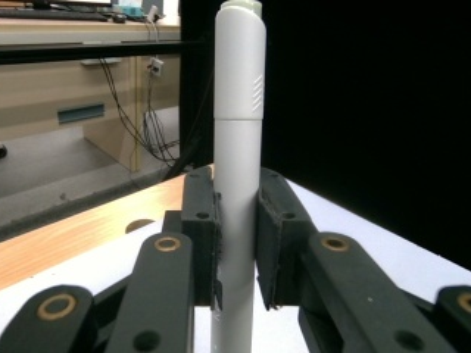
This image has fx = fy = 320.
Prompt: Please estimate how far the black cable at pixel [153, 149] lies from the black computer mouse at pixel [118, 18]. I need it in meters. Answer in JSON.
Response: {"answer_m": 0.67}

